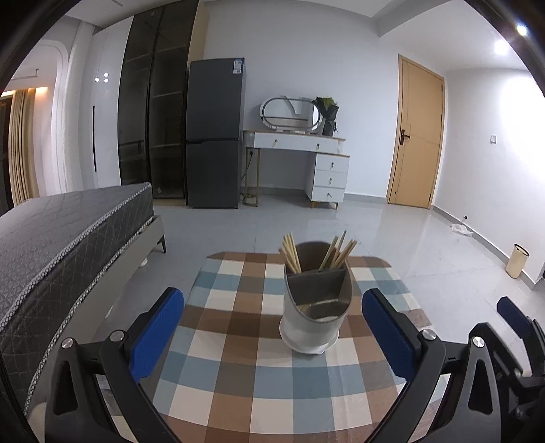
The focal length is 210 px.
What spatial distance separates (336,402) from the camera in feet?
0.798

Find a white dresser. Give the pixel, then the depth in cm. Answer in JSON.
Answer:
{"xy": [329, 171], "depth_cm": 188.8}

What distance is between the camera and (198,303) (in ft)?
1.427

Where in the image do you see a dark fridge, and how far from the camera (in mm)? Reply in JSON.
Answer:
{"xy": [215, 136], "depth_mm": 1613}

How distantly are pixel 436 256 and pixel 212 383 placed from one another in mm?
1817

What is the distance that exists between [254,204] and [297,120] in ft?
3.401

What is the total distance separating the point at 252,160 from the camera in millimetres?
2208

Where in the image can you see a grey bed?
(61,239)

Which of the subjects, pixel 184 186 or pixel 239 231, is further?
pixel 184 186

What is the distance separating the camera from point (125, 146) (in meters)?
1.632

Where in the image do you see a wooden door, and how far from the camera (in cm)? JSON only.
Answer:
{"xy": [419, 136], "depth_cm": 213.6}

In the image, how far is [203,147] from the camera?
164.6cm

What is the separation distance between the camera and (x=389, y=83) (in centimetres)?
182.2

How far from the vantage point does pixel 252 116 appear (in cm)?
202.5

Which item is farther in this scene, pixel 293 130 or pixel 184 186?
pixel 293 130

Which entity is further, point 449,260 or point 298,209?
point 298,209

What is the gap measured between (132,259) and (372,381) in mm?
987

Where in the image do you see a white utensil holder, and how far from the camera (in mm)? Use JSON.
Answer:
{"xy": [312, 307], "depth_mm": 304}

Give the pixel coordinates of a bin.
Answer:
[518, 261]

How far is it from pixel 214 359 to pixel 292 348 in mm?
142

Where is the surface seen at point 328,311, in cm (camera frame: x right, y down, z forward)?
(9.0, 12.6, 31.0)

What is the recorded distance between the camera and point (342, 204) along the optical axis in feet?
7.589

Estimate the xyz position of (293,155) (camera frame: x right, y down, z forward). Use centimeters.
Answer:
(24.2, -87.0, 225.6)
